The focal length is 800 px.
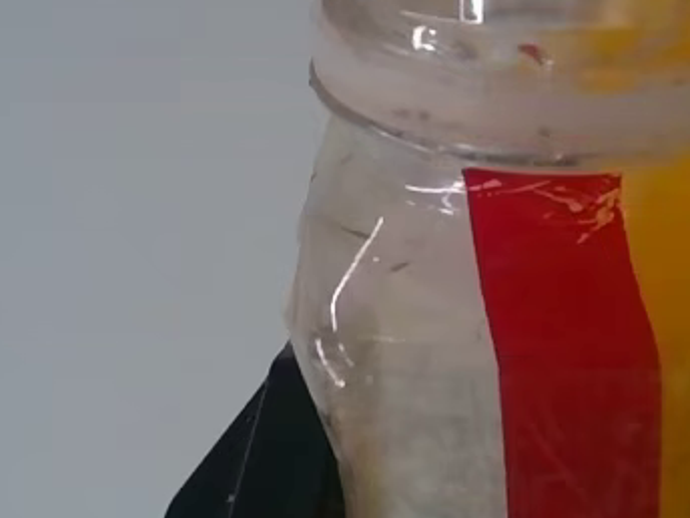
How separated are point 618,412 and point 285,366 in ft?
0.104

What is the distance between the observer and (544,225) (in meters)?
0.060

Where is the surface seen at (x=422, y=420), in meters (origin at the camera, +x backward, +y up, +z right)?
(-0.060, -0.012, 0.006)

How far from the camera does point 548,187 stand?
61 mm

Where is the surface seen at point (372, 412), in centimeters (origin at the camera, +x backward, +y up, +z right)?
(-6.2, -1.2, 0.2)

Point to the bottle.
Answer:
[558, 346]

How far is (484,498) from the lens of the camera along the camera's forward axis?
0.202 ft

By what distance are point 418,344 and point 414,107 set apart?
19 mm

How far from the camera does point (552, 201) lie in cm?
6.0

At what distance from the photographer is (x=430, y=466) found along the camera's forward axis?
62 millimetres

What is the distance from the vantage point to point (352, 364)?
6.1 centimetres

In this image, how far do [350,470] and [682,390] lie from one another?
0.028 meters

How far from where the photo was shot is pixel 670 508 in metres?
0.058

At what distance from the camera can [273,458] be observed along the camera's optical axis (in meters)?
0.067
